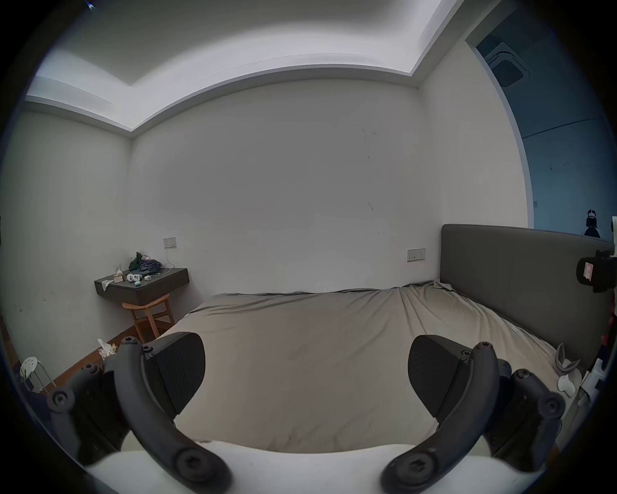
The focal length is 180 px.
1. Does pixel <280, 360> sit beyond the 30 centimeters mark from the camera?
Yes
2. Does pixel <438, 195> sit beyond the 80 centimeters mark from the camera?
Yes
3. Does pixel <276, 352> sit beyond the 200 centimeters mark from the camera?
No
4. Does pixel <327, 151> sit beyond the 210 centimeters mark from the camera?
No
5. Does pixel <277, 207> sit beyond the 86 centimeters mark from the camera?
Yes
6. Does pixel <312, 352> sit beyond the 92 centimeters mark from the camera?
No
